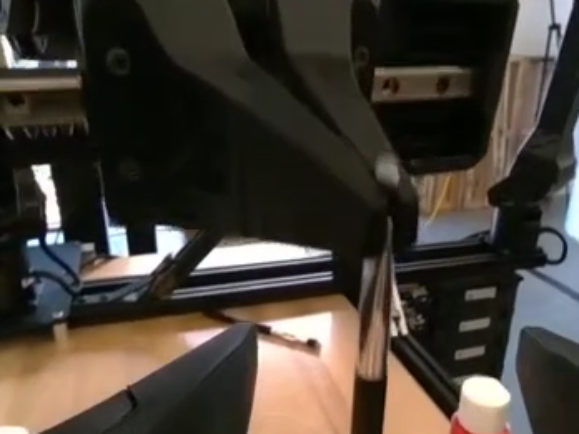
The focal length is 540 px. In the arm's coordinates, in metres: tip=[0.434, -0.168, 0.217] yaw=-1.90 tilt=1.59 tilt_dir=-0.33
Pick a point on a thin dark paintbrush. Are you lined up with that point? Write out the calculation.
Thin dark paintbrush: pixel (366, 399)
Spot straight below the gripper: (385, 348)
Error right in the picture: about -0.005 m
Error up in the picture: about -0.011 m
Picture right, in the arm's axes = (cos(yaw), sin(yaw)) = (cos(-1.90), sin(-1.90)) = (-0.323, -0.946)
Picture up, in the arm's axes = (-sin(yaw), cos(yaw)) = (0.946, -0.323)
Move = error right * picture right + error up * picture up = -0.005 * (-0.323, -0.946) + (-0.011) * (0.946, -0.323) = (-0.009, 0.008) m
Goal = tip + move = (0.434, -0.168) + (-0.009, 0.008) = (0.425, -0.160) m
Length of the move = sqrt((-0.009)^2 + 0.008^2) = 0.012 m
Lined up (within 0.02 m)? 0.012 < 0.02, so yes
